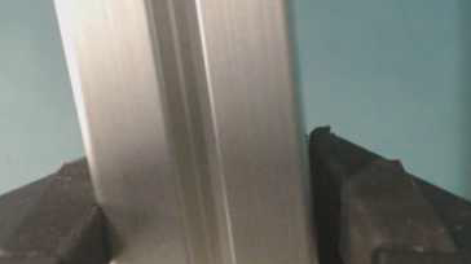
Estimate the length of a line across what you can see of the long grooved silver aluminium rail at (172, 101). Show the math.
Physical size ~ 2.9 cm
Edge pixels: (80, 112), (295, 88)
Size in pixels = sqrt((295 - 80)**2 + (112 - 88)**2) = 216 px
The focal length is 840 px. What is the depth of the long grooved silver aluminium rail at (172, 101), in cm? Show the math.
Depth = focal length * physical size / size in pixels = 840 * 2.9 / 216 = 11.3 cm
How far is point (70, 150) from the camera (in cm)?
49.4
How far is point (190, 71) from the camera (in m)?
0.114
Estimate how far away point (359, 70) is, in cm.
46.6
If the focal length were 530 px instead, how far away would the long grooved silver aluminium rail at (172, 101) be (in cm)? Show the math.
Depth = focal length * physical size / size in pixels = 530 * 2.9 / 216 = 7.1 cm
